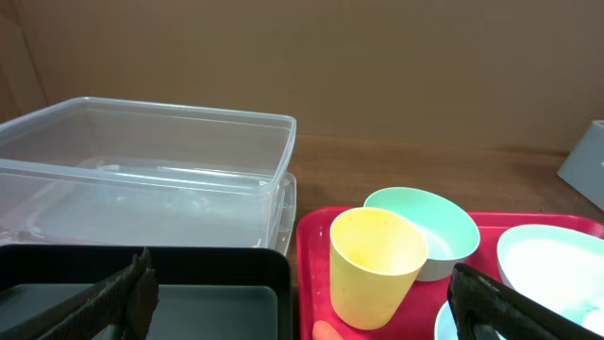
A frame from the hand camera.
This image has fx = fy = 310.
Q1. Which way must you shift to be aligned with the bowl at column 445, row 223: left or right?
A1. Right.

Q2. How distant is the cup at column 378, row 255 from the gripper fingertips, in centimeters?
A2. 20.6 cm.

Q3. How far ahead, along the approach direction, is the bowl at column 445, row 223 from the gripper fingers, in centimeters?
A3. 23.3 cm.

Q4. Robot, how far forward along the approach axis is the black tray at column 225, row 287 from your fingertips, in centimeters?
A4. 14.1 cm.

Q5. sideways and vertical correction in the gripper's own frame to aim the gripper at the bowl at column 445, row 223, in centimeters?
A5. Right by 17.3 cm; down by 14.6 cm.

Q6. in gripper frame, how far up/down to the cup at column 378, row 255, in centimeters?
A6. Down by 12.2 cm.

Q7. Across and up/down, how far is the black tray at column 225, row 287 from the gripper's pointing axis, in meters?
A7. Left by 0.073 m; down by 0.154 m.

